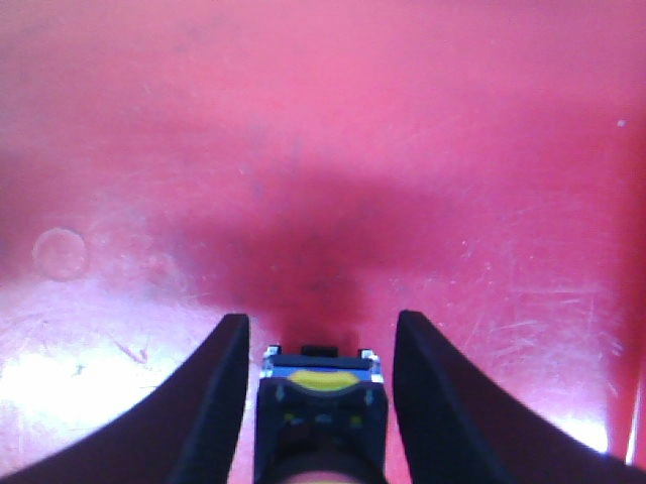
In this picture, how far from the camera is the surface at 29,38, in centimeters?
approx. 15 centimeters
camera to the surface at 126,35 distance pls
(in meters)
approx. 0.15 meters
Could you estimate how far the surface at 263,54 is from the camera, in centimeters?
approx. 15 centimeters
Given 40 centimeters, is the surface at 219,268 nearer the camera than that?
yep
